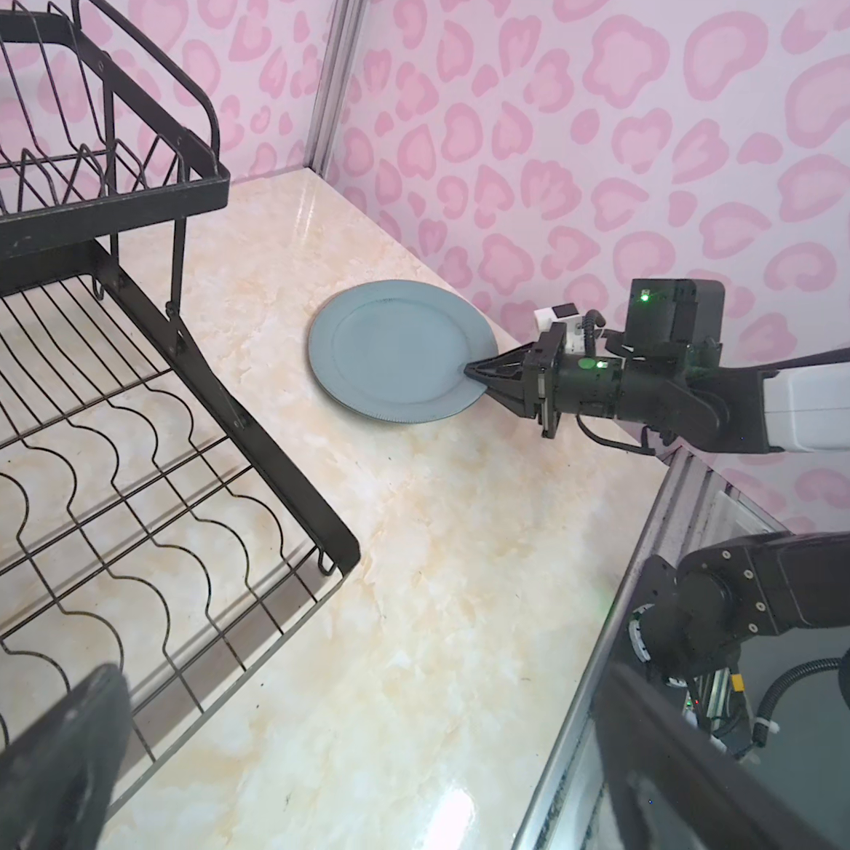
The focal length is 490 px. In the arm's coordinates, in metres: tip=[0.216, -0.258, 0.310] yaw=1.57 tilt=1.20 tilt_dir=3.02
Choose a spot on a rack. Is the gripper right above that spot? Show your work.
Rack: at (14, 503)
Where the gripper would land: (214, 817)
Error right in the image ~ -0.185 m
Error up in the image ~ 0.181 m
Image right, in the arm's axes = (cos(yaw), sin(yaw)) = (cos(1.57), sin(1.57)) = (0.001, 1.000)
Image up, in the arm's axes = (-sin(yaw), cos(yaw)) = (-1.000, 0.001)
Move = error right * image right + error up * image up = -0.185 * (0.001, 1.000) + 0.181 * (-1.000, 0.001) = (-0.181, -0.185) m
New position = tip + move = (0.216, -0.258) + (-0.181, -0.185) = (0.035, -0.443) m
Length of the move = sqrt((-0.181)**2 + (-0.185)**2) = 0.259 m
Lined up (within 0.02 m)? 0.259 >= 0.02, so no
